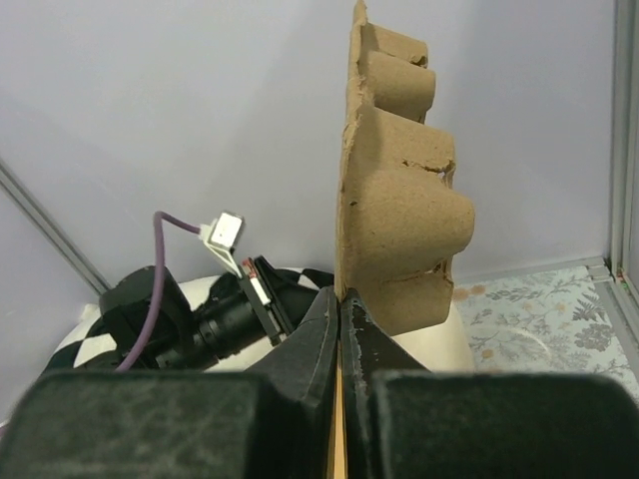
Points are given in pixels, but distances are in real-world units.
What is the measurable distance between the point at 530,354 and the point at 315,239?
0.481m

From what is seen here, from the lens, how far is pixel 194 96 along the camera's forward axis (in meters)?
0.796

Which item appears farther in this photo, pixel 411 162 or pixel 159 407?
pixel 411 162

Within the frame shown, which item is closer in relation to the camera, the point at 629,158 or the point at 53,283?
the point at 629,158

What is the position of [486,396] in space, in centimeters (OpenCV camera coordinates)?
(1.3, 1.2, 3.2)

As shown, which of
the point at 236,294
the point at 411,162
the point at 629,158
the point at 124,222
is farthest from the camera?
the point at 124,222

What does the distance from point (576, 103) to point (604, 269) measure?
342 millimetres

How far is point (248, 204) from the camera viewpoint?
3.021 ft

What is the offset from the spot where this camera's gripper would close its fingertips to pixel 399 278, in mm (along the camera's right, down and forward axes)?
(23, -5, 10)

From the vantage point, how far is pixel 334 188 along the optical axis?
0.858 meters

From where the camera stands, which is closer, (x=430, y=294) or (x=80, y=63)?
(x=430, y=294)

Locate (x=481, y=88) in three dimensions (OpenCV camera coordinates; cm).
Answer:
(26.8, -24.9, 69.9)

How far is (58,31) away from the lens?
2.510 ft

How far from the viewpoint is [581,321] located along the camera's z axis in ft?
2.408

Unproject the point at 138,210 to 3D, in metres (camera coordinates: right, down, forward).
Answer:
(-0.403, -0.065, 0.983)

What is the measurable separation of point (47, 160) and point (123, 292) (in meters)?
0.708

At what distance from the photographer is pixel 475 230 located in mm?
863

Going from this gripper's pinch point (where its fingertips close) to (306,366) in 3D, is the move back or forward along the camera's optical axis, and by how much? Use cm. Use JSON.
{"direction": "back", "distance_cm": 6.7}

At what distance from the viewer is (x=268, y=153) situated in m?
0.840

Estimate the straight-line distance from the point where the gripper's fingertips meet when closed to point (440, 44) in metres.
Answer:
0.643

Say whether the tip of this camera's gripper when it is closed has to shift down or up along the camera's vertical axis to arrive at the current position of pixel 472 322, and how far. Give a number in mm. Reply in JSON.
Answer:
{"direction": "down", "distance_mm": 142}

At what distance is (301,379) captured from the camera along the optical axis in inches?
2.96

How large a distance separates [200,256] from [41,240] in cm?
37.0

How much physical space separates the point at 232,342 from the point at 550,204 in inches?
26.14

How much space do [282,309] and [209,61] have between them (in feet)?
1.674

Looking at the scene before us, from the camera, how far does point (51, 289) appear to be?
3.416 feet

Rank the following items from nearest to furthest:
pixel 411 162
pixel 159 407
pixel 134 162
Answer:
pixel 159 407, pixel 411 162, pixel 134 162
